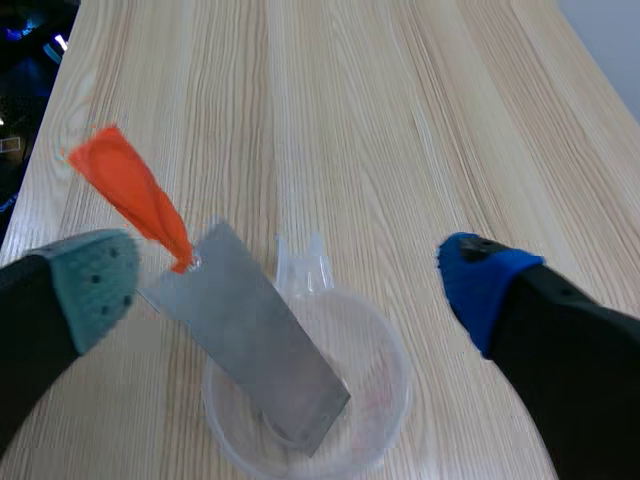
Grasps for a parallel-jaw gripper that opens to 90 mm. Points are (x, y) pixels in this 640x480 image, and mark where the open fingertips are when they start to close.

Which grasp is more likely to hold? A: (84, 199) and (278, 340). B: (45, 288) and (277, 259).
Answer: A

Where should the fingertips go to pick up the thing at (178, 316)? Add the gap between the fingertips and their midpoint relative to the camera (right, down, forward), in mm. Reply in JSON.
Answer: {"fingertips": [[93, 263], [190, 175]], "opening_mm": 42, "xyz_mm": [-59, -7, 126]}

